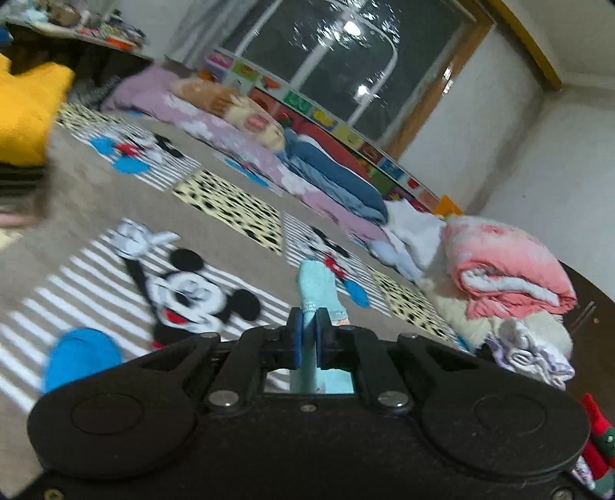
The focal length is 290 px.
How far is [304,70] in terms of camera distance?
55.50 inches

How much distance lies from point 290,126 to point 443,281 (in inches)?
44.02

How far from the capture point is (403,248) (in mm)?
1267

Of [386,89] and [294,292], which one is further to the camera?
[386,89]

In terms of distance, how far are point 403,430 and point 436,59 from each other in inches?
80.93

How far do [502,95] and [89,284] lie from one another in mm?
2331

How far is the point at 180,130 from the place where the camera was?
976 millimetres

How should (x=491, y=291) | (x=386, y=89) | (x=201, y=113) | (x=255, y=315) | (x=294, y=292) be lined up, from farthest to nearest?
(x=386, y=89)
(x=201, y=113)
(x=491, y=291)
(x=294, y=292)
(x=255, y=315)

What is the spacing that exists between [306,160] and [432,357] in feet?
3.791

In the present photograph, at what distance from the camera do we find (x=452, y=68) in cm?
142.0

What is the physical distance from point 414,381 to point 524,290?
1063 mm

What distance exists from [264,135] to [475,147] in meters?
1.434

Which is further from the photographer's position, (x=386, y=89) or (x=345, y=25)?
(x=386, y=89)

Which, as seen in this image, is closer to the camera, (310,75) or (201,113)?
(201,113)

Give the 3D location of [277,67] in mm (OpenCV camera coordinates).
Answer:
(-184, -1017, 1379)

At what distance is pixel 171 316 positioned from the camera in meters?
0.287

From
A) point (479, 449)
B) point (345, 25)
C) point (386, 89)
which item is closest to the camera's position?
point (479, 449)

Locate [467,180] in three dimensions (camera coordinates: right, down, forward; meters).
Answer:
(1.092, -0.465, 1.734)

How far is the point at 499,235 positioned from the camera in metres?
0.960

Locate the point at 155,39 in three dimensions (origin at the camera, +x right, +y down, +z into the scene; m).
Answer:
(-0.901, -1.214, 1.153)

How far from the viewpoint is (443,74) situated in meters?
1.452

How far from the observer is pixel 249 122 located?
3.699 feet

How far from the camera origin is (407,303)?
83.9 centimetres
